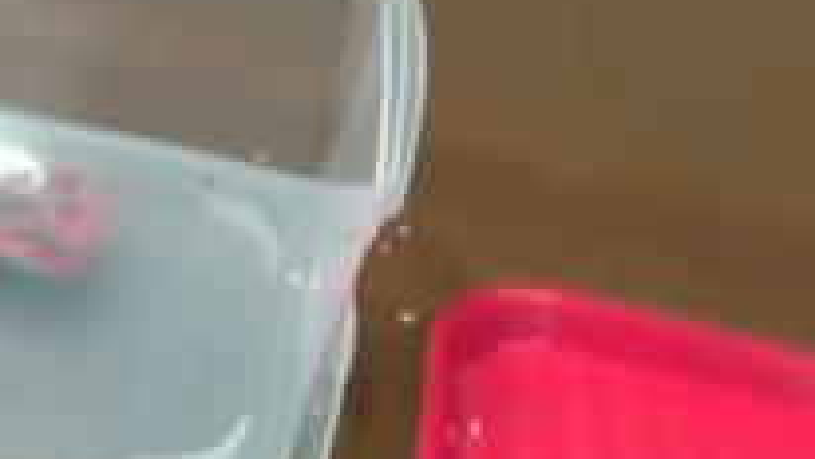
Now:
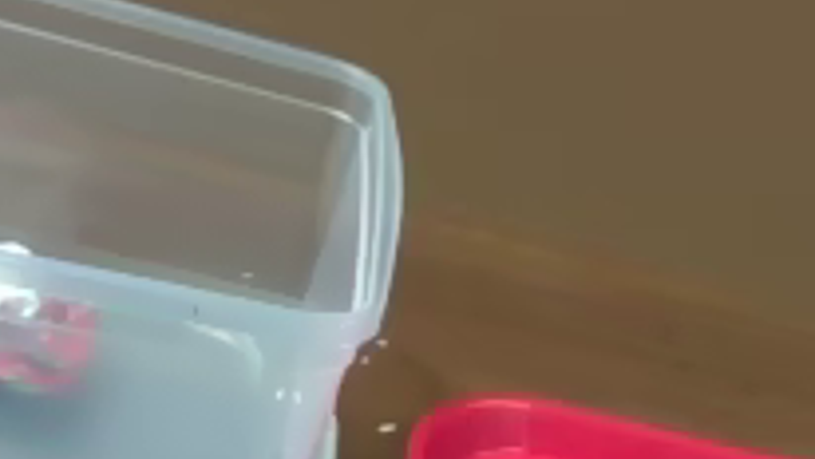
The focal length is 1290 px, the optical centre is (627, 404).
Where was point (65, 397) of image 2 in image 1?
[74, 278]
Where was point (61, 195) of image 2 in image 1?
[68, 70]
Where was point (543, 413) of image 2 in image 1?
[570, 305]
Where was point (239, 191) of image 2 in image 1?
[254, 66]
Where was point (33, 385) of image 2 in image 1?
[41, 265]
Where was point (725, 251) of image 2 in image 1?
[758, 143]
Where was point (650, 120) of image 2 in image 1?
[683, 3]
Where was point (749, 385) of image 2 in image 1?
[780, 283]
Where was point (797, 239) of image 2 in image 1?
out of view
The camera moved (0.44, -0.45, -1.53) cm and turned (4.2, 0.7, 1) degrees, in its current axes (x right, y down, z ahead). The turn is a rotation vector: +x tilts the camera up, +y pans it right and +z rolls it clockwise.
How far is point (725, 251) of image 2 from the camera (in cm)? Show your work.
In image 1: (758, 143)
Lens distortion: small
Corrected for the turn = (758, 143) rotated by (-4.2, -0.7, -1) degrees = (737, 238)
Parallax in y = 238 - 251 = -13 px
Pixels from centre = 238 - 404 = -166 px
Depth = (focal length · move down - pixels from centre · move ahead) / parallax = (1290 · (-0.45) - (-166) · (-1.53)) / (-13) = (-580.5 - 253.98) / (-13) = -834.48 / (-13) = 64.2 cm
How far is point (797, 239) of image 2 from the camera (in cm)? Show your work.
In image 1: out of view, so can't triangulate
Estimated depth ≈ 63.4 cm
